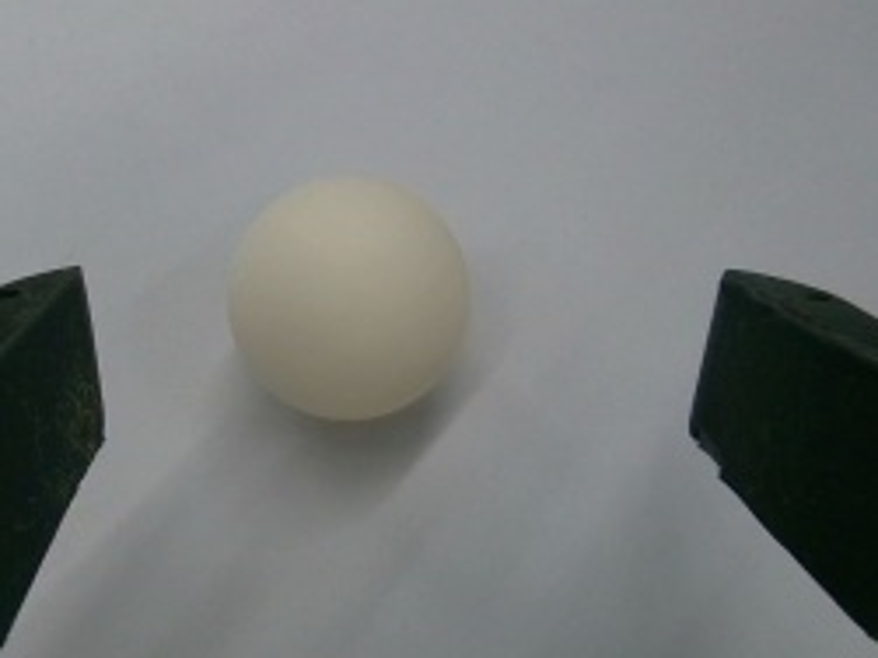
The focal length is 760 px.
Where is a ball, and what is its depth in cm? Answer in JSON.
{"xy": [351, 323], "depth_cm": 11.1}
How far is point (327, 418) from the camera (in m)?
0.125
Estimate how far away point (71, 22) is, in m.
0.175
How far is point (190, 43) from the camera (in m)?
0.175
